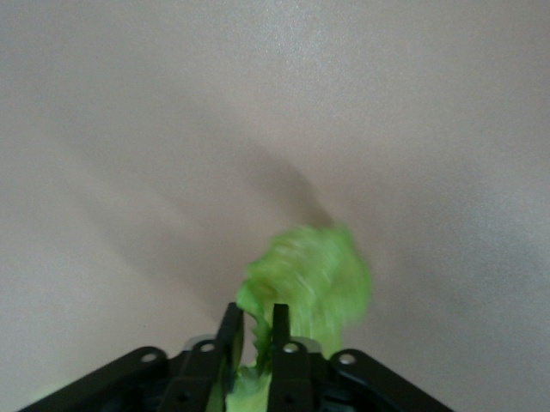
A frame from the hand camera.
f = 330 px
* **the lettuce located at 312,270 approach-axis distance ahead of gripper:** 2.8 cm
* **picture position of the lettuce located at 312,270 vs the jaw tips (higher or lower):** higher
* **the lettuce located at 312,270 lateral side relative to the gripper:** right
